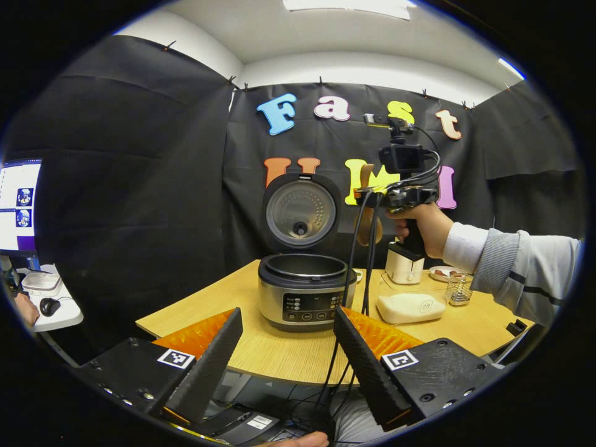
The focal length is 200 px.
the spot at pixel (219, 200)/the spot at pixel (425, 339) farther from lens ... the spot at pixel (219, 200)
closer to viewer the spot at pixel (221, 241) vs the spot at pixel (201, 299) ... the spot at pixel (201, 299)
the spot at pixel (346, 236) depth (from camera) ... 105.7 centimetres
the spot at pixel (309, 313) distance to camera ... 37.2 centimetres
the spot at pixel (205, 289) distance from lens ... 59.0 centimetres
distance from the spot at pixel (205, 289) to the spot at pixel (201, 299) ... 8.1 centimetres
spatial distance the spot at pixel (425, 339) to the spot at pixel (219, 200) ... 117.3 centimetres
Euclidean the spot at pixel (309, 313)–the spot at pixel (221, 241) ... 88.2 centimetres
